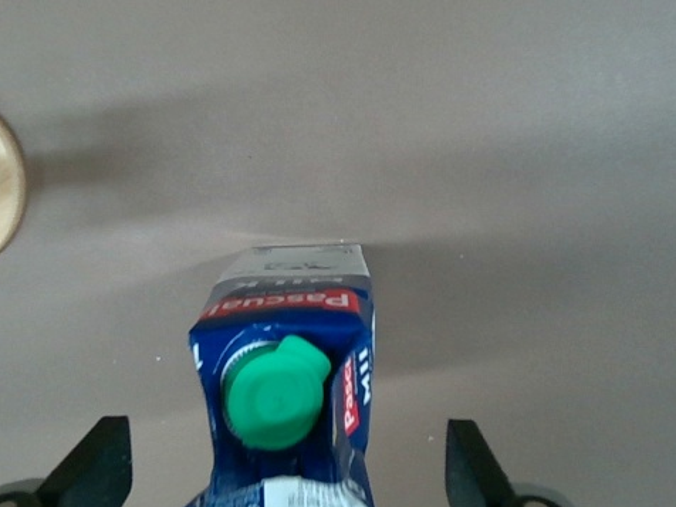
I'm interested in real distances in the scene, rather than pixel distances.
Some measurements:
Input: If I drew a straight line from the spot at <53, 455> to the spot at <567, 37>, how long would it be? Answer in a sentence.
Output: The distance is about 44.1 cm.
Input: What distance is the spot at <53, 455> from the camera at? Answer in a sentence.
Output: The spot at <53, 455> sits about 37.8 cm away.
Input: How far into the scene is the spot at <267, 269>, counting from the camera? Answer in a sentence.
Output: Its depth is about 27.0 cm.
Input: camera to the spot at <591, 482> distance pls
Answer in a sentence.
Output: I'd say 39.4 cm.
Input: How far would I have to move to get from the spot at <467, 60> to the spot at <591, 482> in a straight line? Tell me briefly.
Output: Around 30.3 cm, point to point.
